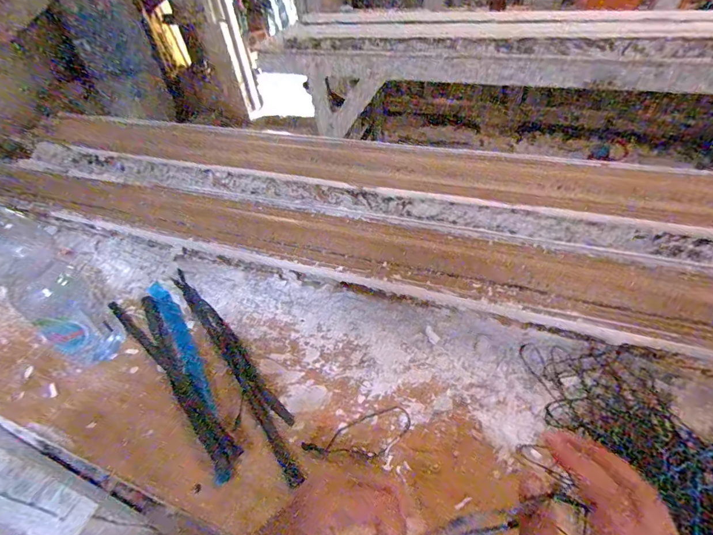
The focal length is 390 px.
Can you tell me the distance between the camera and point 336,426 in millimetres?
394

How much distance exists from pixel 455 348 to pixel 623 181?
363 millimetres

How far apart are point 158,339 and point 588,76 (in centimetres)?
135.1

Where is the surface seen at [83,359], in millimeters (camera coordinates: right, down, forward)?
(-327, 111, 470)

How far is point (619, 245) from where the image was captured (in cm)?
51.7

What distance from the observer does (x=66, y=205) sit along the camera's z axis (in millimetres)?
681

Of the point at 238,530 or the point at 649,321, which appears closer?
the point at 238,530

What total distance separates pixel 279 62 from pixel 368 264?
4.607 feet

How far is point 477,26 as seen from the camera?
1.214m

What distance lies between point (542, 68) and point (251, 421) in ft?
4.322

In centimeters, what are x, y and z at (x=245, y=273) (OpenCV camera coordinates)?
(-15.9, 0.9, 55.8)

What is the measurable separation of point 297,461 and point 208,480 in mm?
87

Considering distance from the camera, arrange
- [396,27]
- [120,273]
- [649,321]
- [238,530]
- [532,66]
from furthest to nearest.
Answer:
1. [396,27]
2. [532,66]
3. [120,273]
4. [649,321]
5. [238,530]

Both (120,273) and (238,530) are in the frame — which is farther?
(120,273)

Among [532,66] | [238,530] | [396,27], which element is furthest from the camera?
[396,27]

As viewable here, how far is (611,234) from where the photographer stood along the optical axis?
51.5cm

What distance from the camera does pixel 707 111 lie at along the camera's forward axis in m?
1.112

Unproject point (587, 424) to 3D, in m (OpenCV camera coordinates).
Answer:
(0.216, 0.147, 0.366)

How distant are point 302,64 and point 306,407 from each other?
1.414 metres

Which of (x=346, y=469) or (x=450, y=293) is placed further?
(x=450, y=293)

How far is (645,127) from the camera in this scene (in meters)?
1.202

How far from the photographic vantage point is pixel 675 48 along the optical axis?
1.073 meters

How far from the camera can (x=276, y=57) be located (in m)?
1.569
